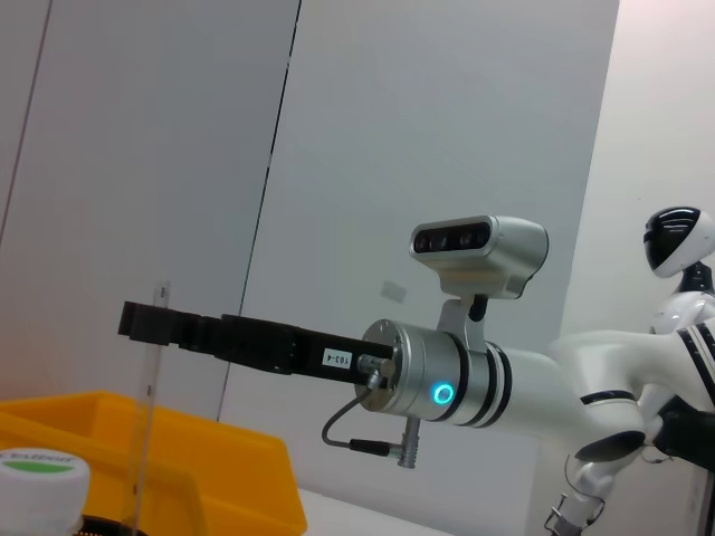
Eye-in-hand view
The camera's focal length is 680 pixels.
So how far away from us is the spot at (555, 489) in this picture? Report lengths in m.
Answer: 2.180 m
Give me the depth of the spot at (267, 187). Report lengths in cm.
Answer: 88.5 cm
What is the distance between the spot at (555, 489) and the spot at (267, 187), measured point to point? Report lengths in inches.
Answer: 67.1 in
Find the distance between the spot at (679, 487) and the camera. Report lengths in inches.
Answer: 81.9 in
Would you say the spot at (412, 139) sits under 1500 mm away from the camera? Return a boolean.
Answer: true
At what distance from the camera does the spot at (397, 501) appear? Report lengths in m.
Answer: 0.813 m
